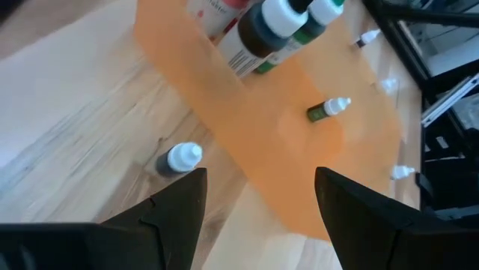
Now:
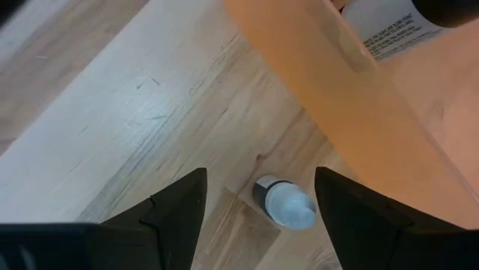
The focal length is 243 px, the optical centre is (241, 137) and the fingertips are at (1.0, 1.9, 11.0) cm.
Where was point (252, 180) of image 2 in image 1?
[155, 156]
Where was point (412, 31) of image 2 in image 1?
[245, 59]
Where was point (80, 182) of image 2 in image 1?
out of view
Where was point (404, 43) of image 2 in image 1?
[243, 66]
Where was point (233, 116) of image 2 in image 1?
[139, 110]
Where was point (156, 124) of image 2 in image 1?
[75, 108]
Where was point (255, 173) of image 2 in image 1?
[157, 151]
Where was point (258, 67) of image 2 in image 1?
[158, 80]
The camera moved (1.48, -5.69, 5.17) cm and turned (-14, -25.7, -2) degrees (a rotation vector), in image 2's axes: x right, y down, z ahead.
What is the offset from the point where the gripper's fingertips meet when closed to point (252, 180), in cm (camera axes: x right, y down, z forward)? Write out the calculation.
Same point in image 1: (155, 156)
Lens distortion: small
Corrected for the turn = (155, 156) rotated by (14, 25.7, 2) degrees = (268, 95)
Parallax in y = 95 - 180 = -85 px
Pixels from centre = 95 - 137 = -42 px
Depth = (focal length · move down - pixels from centre · move ahead) / parallax = (243 · (-5.69) - (-42) · 5.17) / (-85) = (-1382.67 - (-217.14)) / (-85) = -1165.53 / (-85) = 13.7 cm
Right of the camera = (x - centre x) · depth / focal length = (252 - 241) · 13.7 / 243 = 0.6 cm
Down from the camera = (y - centre y) · depth / focal length = (180 - 137) · 13.7 / 243 = 2.4 cm
Offset = (right, down, depth) - fingertips = (0.6, 2.4, 13.7) - (1.0, 1.9, 11.0) = (-0.4, 0.5, 2.7) cm
Would closing now pinch that exact spot? no
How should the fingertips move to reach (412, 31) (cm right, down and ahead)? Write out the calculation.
Same point in image 1: (245, 59)
Lens distortion: small
Corrected for the turn = (245, 59) rotated by (14, 25.7, 2) degrees = (377, -28)
Parallax in y = -28 - 31 = -59 px
Pixels from centre = -28 - 137 = -165 px
Depth = (focal length · move down - pixels from centre · move ahead) / parallax = (243 · (-5.69) - (-165) · 5.17) / (-59) = (-1382.67 - (-853.05)) / (-59) = -529.62 / (-59) = 9.0 cm
Right of the camera = (x - centre x) · depth / focal length = (412 - 241) · 9.0 / 243 = 6.3 cm
Down from the camera = (y - centre y) · depth / focal length = (31 - 137) · 9.0 / 243 = -3.9 cm
Offset = (right, down, depth) - fingertips = (6.3, -3.9, 9.0) - (1.0, 1.9, 11.0) = (5.3, -5.8, -2.0) cm
Would closing now pinch that exact spot? no
